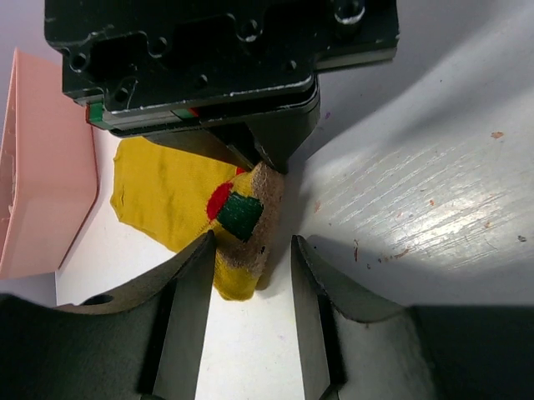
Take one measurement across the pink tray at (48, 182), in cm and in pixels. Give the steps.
Actual size ~ 33.1 cm
Opposite edges: (48, 62), (48, 272)
Size in the image = 272 - 62 = 210 px
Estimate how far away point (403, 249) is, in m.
0.12
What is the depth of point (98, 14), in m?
0.07
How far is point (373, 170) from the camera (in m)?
0.13
